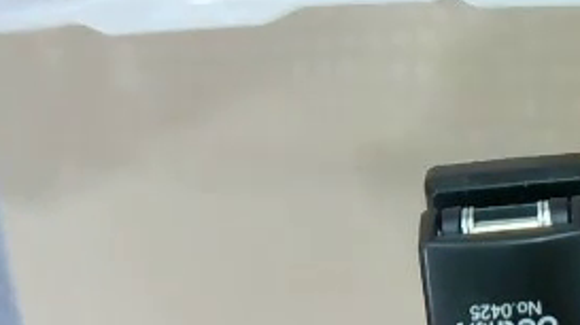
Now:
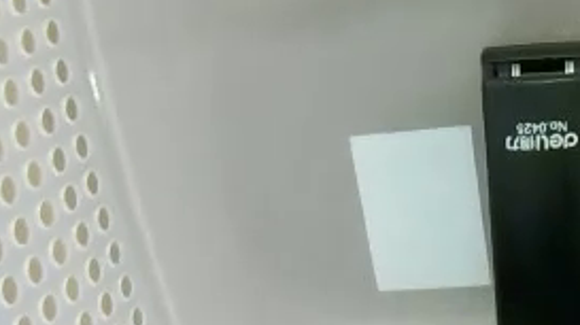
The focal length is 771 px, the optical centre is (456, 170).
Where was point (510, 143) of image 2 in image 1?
out of view
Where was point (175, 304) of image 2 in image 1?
out of view
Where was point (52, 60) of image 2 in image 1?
out of view
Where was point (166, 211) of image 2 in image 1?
out of view
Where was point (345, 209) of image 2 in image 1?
out of view
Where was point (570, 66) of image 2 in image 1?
out of view
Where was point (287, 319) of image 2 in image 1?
out of view
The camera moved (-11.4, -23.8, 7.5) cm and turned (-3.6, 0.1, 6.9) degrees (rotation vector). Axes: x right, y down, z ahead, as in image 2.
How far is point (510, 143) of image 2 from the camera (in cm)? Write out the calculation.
Same point in image 1: out of view, so can't triangulate
Estimated depth ≈ 17.5 cm
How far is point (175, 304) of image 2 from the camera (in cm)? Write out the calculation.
Same point in image 1: out of view, so can't triangulate
Estimated depth ≈ 24.5 cm
